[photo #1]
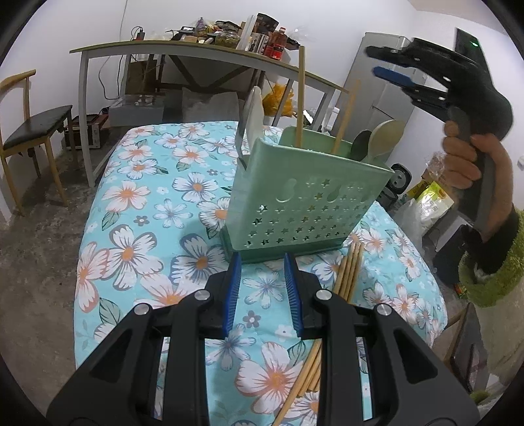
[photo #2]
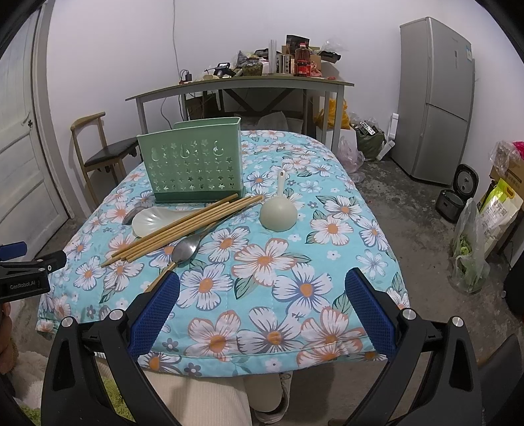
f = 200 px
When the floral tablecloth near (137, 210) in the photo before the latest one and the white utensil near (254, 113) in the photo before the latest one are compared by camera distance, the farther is the floral tablecloth.
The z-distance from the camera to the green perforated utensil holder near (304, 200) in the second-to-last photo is 7.3 in.
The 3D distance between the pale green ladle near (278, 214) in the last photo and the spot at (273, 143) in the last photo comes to 14.7 in.
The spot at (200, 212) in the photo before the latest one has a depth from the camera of 9.9 in.
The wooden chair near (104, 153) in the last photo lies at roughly 39.8 in from the camera.
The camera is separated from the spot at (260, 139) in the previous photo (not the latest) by 5.3 in.
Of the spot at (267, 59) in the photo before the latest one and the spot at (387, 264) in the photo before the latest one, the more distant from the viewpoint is the spot at (267, 59) in the photo before the latest one.
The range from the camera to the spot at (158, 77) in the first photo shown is 52.6 in.
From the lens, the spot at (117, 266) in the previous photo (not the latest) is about 6.0 in away.
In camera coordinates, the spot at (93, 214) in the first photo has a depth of 7.4 in.
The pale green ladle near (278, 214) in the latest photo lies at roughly 11.7 in from the camera.
